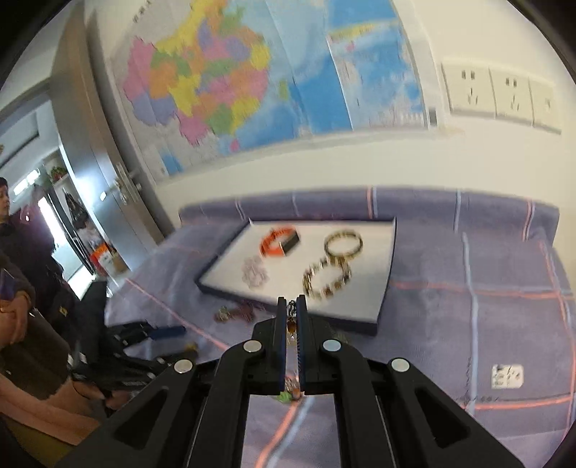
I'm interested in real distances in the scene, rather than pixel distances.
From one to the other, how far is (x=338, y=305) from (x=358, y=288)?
0.036m

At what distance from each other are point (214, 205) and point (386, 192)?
1.543 ft

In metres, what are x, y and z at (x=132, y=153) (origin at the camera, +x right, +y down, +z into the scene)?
(-0.662, -0.403, 0.692)

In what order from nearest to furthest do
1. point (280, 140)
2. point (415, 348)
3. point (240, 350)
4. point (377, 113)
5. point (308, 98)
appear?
point (240, 350)
point (415, 348)
point (377, 113)
point (308, 98)
point (280, 140)

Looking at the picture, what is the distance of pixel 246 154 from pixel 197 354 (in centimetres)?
42.4

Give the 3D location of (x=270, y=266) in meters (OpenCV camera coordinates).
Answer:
(-0.031, 0.029, 0.361)

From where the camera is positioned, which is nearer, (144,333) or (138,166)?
(144,333)

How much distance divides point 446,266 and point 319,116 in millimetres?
325

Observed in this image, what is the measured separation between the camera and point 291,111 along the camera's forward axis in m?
0.360

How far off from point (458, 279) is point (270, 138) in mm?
423

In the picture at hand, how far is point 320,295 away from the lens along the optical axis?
0.285 m

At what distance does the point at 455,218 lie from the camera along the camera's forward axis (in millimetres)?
310

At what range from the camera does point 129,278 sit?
19.84 inches

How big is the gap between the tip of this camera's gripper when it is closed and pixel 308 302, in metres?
0.157

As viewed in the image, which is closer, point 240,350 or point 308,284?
point 240,350

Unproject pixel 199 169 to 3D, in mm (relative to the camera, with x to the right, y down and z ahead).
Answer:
(-261, -233, 579)

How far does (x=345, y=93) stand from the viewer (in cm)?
29.7

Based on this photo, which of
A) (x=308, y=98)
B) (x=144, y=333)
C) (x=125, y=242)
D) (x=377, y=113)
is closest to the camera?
(x=144, y=333)

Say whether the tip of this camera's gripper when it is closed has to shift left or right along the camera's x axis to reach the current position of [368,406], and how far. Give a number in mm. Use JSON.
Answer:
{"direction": "right", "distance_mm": 20}

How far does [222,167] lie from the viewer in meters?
0.536

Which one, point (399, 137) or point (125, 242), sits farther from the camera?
point (125, 242)

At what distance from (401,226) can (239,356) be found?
1.127ft

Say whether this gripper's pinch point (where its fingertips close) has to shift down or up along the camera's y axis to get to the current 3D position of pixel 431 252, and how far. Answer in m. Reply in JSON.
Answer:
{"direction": "up", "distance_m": 0.031}

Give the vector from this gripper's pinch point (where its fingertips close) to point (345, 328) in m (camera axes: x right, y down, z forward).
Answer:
(0.060, 0.051, 0.098)

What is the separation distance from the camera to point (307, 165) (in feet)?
1.397

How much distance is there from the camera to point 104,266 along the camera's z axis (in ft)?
7.587

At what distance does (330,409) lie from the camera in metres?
0.166
